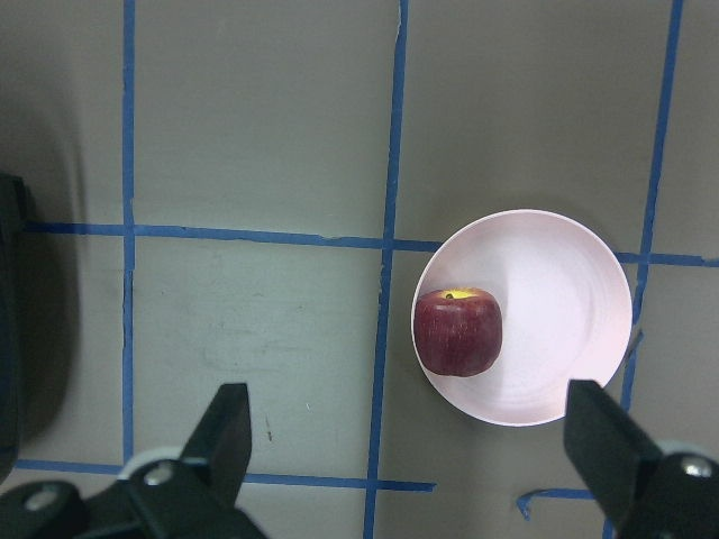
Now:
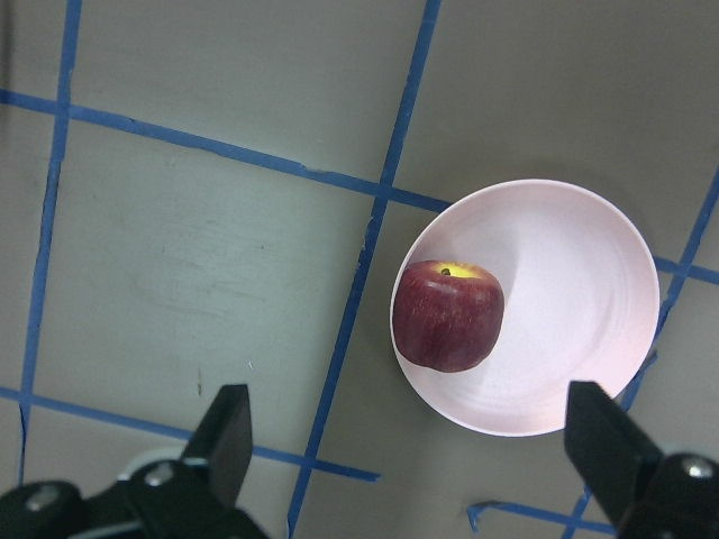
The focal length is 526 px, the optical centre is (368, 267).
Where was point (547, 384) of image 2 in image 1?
[556, 375]
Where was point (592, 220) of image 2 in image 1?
[558, 233]
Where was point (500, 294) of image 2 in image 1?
[495, 305]
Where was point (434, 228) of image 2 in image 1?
[433, 264]
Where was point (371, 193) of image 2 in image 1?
[378, 247]
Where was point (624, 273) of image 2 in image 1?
[595, 270]
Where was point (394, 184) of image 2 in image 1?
[395, 237]
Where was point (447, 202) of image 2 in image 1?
[440, 242]
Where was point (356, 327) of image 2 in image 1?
[388, 358]
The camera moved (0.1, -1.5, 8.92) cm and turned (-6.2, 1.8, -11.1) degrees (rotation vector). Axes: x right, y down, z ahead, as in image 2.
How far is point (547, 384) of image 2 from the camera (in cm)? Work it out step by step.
Same point in image 1: (556, 375)
Lens distortion: small
With the camera's turn undone = (556, 375) rotated by (6.2, -1.8, 11.1) degrees = (516, 348)
Parallax in y = 348 − 384 = -36 px
Pixels from centre = 348 − 267 = 81 px
Depth = (focal length × move down − pixels from centre × move ahead) ÷ parallax = (526 × (-1.5) − 81 × 8.92) ÷ (-36) = (-789 − 722.52) ÷ (-36) = -1511.52 ÷ (-36) = 42.0 cm
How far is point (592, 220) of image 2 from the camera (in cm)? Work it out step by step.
Same point in image 1: (558, 233)
Lens distortion: small
With the camera's turn undone = (558, 233) rotated by (6.2, -1.8, 11.1) degrees = (550, 212)
Parallax in x = 550 − 592 = -42 px
Pixels from centre = 550 − 368 = 182 px
Depth = (focal length × move right − pixels from centre × move ahead) ÷ parallax = (526 × 0.1 − 182 × 8.92) ÷ (-42) = (52.6 − 1623.44) ÷ (-42) = -1570.84 ÷ (-42) = 37.4 cm
